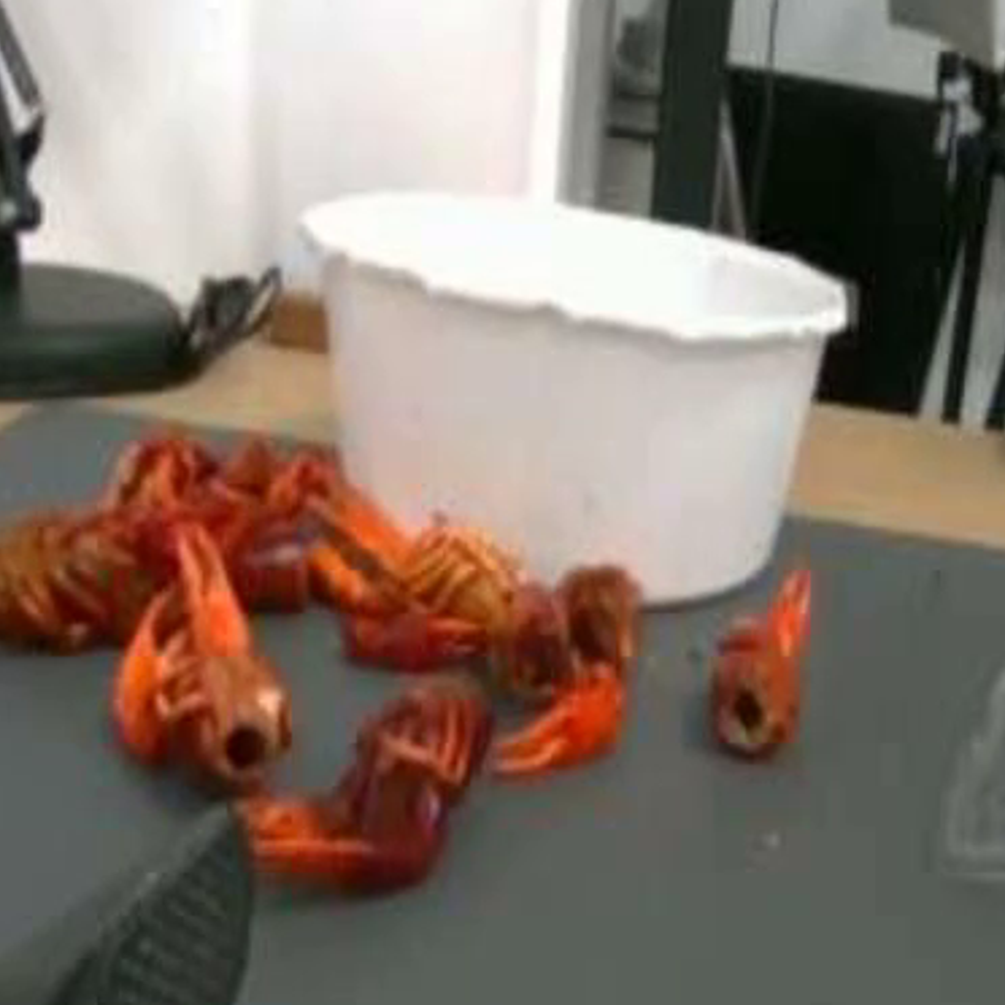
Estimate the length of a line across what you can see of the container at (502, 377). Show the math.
True size ≈ 18.4 cm
Edge pixels: (329, 338), (799, 444)
Size in the image = √((799 − 329)² + (444 − 338)²) = 482 px
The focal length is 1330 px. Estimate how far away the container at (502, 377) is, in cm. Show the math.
Depth = focal length × true size / size in the image = 1330 × 18.4 / 482 = 50.8 cm
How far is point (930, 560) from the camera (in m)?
0.623
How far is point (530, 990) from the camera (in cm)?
31.5
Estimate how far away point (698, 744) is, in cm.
42.9
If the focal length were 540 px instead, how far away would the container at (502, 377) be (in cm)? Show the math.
Depth = focal length × true size / size in the image = 540 × 18.4 / 482 = 20.6 cm
